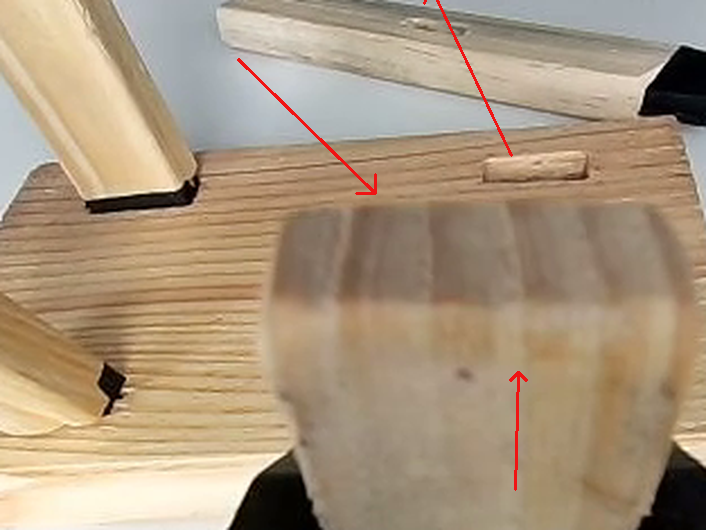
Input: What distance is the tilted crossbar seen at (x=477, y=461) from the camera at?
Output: Depth: 0.054 m.
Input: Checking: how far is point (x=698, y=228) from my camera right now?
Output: The depth is 0.191 m.
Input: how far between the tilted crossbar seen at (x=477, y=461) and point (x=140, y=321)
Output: Roughly 0.175 m.
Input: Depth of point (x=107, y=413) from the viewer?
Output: About 0.191 m from the camera.
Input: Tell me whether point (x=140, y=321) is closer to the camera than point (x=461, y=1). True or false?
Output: true
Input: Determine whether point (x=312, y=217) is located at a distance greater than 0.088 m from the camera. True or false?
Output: false
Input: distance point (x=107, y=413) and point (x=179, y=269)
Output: I'd say 0.053 m.
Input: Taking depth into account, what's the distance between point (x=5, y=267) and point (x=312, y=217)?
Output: Estimated: 0.215 m.
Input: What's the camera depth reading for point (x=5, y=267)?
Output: Estimated at 0.244 m.
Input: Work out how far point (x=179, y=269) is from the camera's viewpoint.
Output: Point (x=179, y=269) sits about 0.227 m away.
